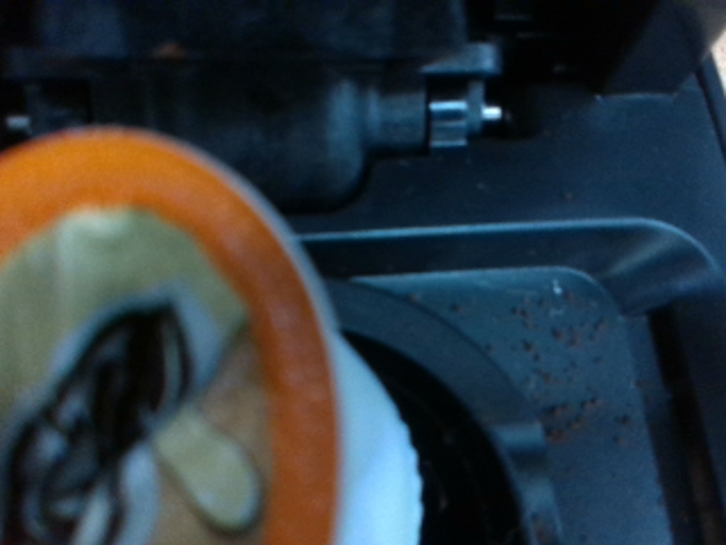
How far does the camera sit from the spot at (x=82, y=82)? Answer in a sentence.
Answer: From the lens, the spot at (x=82, y=82) is about 78 millimetres away.
Point to the pod chamber, then give the depth in mm. Don't guess: give "can't see it" if it isn't shown.
Answer: (x=488, y=432), 75 millimetres
Tell me the distance from the camera to the spot at (x=418, y=219). Answer in a sentence.
Answer: The range from the camera to the spot at (x=418, y=219) is 80 millimetres.
